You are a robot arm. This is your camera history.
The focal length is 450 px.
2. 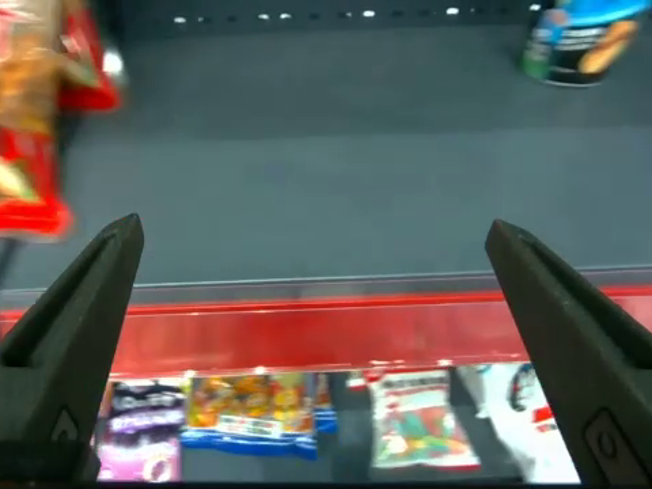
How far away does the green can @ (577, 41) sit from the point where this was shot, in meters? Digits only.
0.329
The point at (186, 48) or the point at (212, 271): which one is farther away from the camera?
point at (186, 48)
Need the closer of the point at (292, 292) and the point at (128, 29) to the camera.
point at (292, 292)
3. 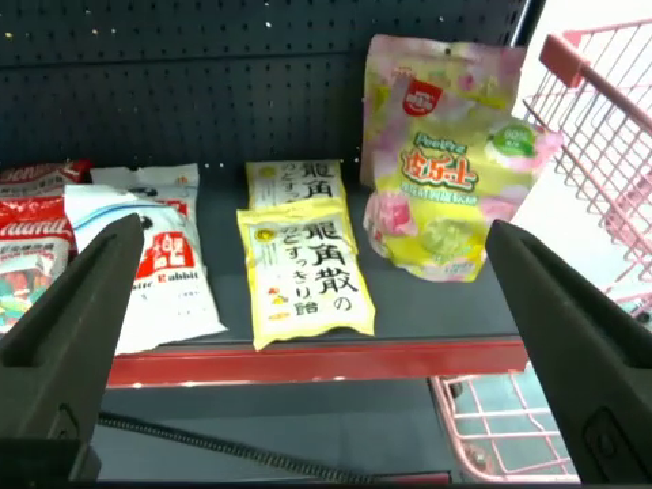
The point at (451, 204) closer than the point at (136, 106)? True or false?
true
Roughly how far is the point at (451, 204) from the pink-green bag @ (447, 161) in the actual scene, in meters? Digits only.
0.043
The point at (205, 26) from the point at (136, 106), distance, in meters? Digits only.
0.130
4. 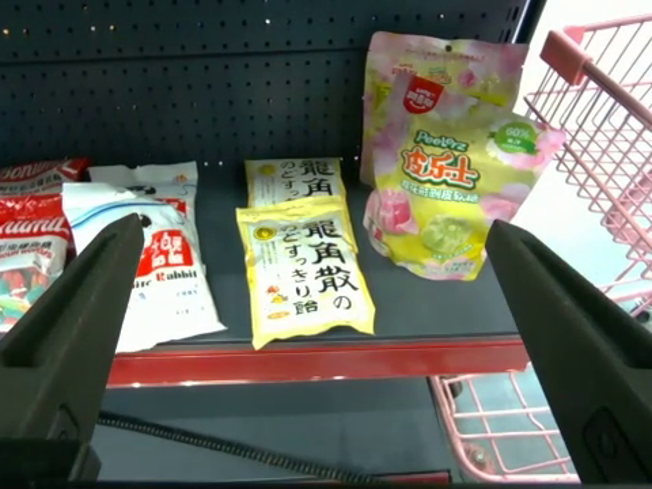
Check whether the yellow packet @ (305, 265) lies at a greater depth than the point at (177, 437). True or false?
false
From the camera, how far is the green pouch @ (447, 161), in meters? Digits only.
0.426
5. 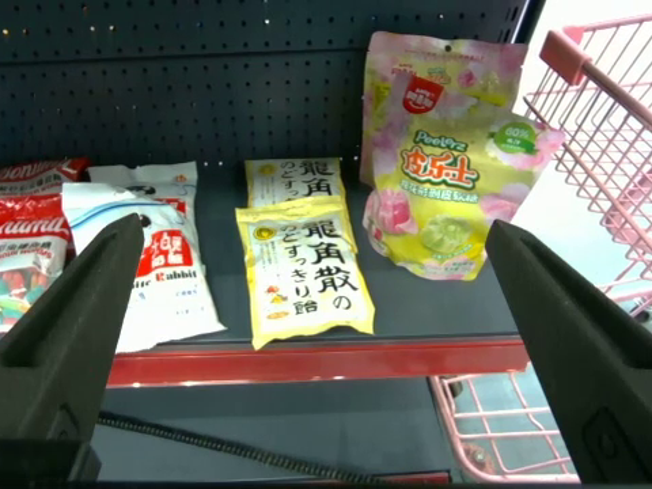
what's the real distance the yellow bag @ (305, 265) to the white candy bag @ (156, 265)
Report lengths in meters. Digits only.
0.150
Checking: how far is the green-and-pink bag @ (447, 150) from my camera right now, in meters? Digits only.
0.419
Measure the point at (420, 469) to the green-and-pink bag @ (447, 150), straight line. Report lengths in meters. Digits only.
0.502
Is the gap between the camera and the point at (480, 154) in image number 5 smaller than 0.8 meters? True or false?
true
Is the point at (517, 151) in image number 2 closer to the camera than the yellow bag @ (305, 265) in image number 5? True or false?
true
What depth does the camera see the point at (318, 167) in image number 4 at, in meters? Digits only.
0.578
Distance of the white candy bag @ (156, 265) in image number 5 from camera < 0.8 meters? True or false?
true
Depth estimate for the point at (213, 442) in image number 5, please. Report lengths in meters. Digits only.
0.675
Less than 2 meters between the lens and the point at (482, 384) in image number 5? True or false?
true
